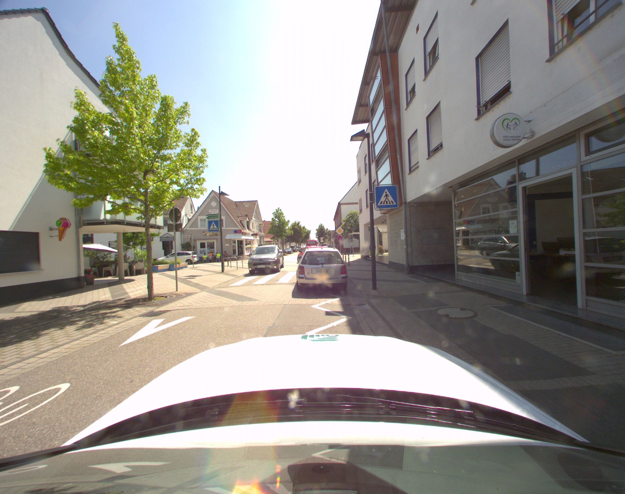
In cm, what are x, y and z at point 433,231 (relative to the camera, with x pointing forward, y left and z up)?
(1047, -522, 63)

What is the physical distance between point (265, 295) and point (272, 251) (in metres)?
8.34

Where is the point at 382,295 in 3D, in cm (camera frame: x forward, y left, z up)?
(739, -207, -154)

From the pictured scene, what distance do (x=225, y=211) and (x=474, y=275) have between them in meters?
30.5

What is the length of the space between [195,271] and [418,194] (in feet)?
50.2

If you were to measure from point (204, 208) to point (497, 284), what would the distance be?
1260 inches

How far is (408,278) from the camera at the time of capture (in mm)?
9131

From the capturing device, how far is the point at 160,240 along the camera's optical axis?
2915 centimetres

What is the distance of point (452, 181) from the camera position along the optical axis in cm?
711

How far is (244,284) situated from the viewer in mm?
9892

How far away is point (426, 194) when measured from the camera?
8947mm

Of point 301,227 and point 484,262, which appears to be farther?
point 301,227

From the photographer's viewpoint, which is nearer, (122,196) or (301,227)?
(122,196)

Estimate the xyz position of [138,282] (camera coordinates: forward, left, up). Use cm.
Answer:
(1195, 912, -184)

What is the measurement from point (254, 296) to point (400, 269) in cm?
763

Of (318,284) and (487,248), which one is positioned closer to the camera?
(318,284)

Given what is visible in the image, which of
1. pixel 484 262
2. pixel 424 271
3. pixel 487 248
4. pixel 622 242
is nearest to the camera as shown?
pixel 622 242

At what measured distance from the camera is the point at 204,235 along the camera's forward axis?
101 ft

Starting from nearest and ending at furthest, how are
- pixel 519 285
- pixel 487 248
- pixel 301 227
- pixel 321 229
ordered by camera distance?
pixel 519 285
pixel 487 248
pixel 321 229
pixel 301 227

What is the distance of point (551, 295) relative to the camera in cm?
497

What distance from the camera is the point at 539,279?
6.72m

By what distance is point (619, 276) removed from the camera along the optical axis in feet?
12.8

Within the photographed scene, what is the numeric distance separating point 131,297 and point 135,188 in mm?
3897
